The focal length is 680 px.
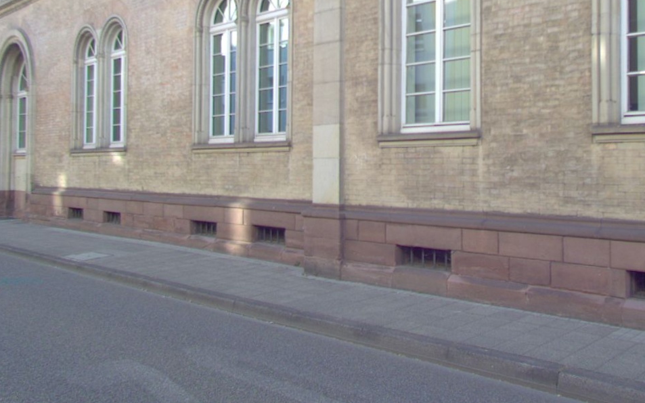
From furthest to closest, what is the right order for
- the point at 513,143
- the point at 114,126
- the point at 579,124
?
the point at 114,126 > the point at 513,143 > the point at 579,124

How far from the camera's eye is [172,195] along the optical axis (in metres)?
12.8

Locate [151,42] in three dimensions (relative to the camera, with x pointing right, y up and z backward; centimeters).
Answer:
(-332, 303, -1329)

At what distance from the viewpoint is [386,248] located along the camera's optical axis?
822cm

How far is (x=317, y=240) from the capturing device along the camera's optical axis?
29.5 feet

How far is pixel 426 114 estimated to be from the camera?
8649 millimetres

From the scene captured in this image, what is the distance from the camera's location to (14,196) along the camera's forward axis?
66.7ft

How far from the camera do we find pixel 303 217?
30.2 ft

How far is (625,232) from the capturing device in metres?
6.00

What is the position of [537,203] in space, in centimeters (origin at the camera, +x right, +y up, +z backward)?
(220, -2, -675)

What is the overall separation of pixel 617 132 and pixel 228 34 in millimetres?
7516

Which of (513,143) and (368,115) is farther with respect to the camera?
(368,115)

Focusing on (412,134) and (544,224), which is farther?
(412,134)

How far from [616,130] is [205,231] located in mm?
7934

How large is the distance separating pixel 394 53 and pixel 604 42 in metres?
2.81

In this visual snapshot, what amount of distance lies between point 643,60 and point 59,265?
920cm

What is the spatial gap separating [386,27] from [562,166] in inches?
115

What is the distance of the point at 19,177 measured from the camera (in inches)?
788

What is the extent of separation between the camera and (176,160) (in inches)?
500

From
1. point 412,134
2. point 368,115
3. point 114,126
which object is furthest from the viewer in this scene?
point 114,126

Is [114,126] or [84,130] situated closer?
[114,126]

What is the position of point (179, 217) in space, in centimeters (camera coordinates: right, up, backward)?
(-253, -26, -1239)

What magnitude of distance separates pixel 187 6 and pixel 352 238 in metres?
6.02
